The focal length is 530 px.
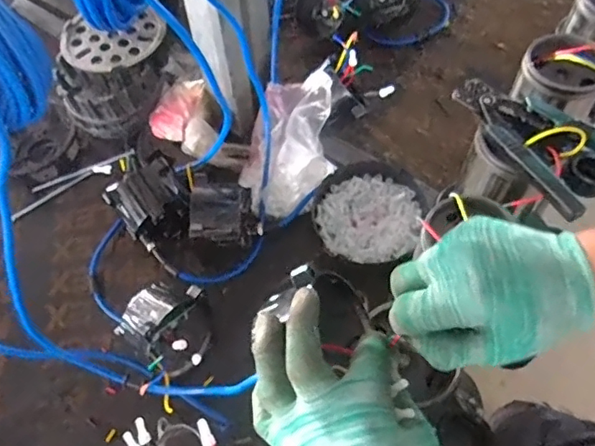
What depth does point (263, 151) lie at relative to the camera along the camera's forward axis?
0.709 m

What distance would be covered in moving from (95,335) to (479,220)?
0.481 m

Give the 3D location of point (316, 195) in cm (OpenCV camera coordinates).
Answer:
(2.4, -3.6, 70.2)

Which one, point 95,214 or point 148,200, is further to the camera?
point 95,214

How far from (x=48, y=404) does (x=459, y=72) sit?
2.415 feet

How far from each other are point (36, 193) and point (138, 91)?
0.704 ft

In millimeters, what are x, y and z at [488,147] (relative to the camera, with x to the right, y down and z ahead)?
(192, -76, 539)

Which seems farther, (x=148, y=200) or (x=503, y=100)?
(x=148, y=200)

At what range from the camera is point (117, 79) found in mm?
668

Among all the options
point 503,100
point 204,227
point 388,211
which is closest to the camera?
point 503,100

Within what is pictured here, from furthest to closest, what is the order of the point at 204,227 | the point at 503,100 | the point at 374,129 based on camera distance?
the point at 374,129, the point at 204,227, the point at 503,100

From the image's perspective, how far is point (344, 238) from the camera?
26.61 inches

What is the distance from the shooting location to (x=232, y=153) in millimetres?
751

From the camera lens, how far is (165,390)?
56.4 cm

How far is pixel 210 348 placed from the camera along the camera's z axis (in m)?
0.629

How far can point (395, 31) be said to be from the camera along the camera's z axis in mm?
890

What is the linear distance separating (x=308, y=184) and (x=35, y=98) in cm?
40.5

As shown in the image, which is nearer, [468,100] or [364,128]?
[468,100]

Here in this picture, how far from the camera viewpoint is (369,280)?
63.8 centimetres

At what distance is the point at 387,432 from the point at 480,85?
0.387 m

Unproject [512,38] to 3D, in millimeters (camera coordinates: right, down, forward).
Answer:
(351, -302, 878)

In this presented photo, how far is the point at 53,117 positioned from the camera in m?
0.792

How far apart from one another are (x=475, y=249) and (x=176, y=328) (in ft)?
1.283
